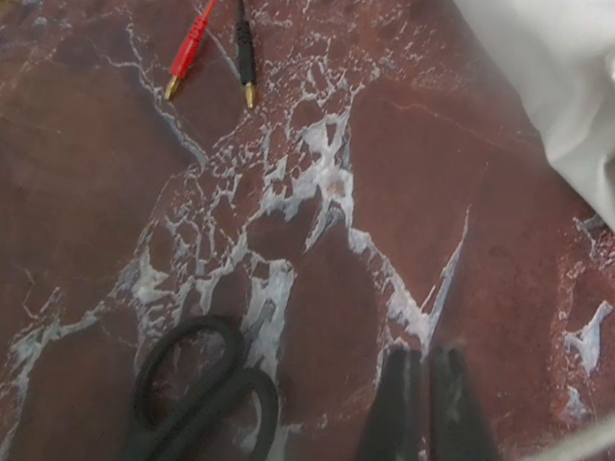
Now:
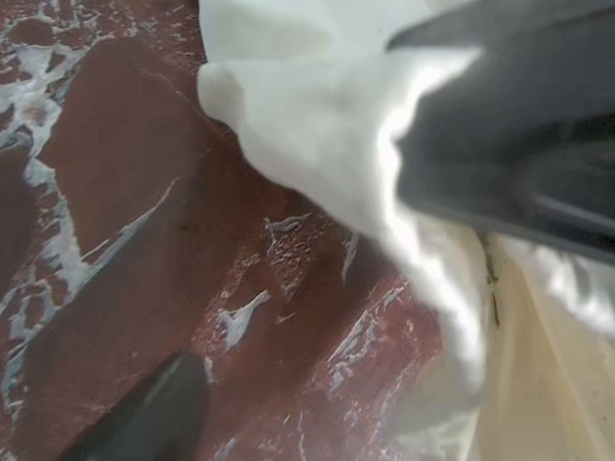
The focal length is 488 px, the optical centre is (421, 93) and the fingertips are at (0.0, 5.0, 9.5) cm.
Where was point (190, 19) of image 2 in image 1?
[418, 31]
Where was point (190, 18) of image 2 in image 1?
[418, 30]
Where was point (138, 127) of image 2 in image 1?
[417, 166]
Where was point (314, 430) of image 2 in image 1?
out of view
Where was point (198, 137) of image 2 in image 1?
[472, 153]
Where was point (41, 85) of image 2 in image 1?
[330, 158]
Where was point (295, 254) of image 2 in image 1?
out of view
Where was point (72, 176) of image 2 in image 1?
[384, 234]
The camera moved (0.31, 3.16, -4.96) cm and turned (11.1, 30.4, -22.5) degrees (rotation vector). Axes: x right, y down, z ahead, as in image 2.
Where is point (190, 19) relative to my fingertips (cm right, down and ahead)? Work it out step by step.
Same point in image 1: (418, 31)
Lens distortion: small
With the camera's turn undone = (418, 31) rotated by (-11.1, -30.4, 22.5) degrees = (148, 71)
Disparity in y = 71 - 19 = 52 px
Pixels from centre = 71 - 93 = -22 px
Depth = (focal length * move down - pixels from centre * move ahead) / disparity = (488 * 3.16 - (-22) * (-4.96)) / 52 = (1542.08 - 109.12) / 52 = 1432.96 / 52 = 27.6 cm
Right of the camera ≈ -13.0 cm
Down from the camera ≈ -3.9 cm
From the fingertips = (right, down, depth) - fingertips = (-13.0, -3.9, 27.6) - (0.0, 5.0, 9.5) = (-13.0, -8.9, 18.1) cm
If I closed now, would that point be between the fingertips? no
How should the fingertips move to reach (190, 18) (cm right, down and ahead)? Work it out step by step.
Same point in image 1: (418, 30)
Lens distortion: small
With the camera's turn undone = (418, 30) rotated by (-11.1, -30.4, 22.5) degrees = (149, 70)
Disparity in y = 70 - 18 = 52 px
Pixels from centre = 70 - 93 = -23 px
Depth = (focal length * move down - pixels from centre * move ahead) / disparity = (488 * 3.16 - (-23) * (-4.96)) / 52 = (1542.08 - 114.08) / 52 = 1428 / 52 = 27.5 cm
Right of the camera ≈ -13.0 cm
Down from the camera ≈ -4.0 cm
From the fingertips = (right, down, depth) - fingertips = (-13.0, -4.0, 27.5) - (0.0, 5.0, 9.5) = (-13.0, -9.0, 18.0) cm
If I closed now, would that point be between the fingertips? no
